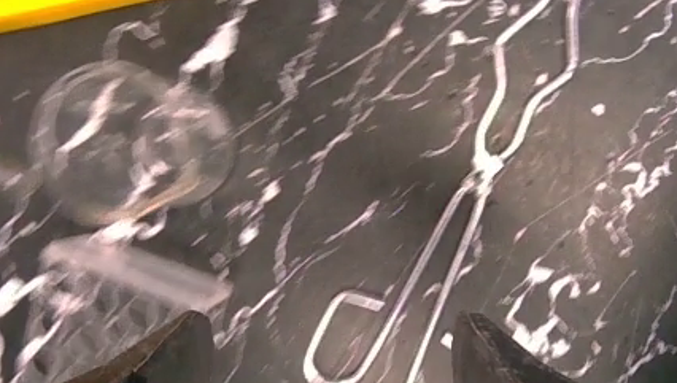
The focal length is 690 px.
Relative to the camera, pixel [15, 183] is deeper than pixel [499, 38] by 46 mm.
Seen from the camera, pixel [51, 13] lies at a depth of 322 mm.
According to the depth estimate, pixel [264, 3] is 312 mm from the camera.
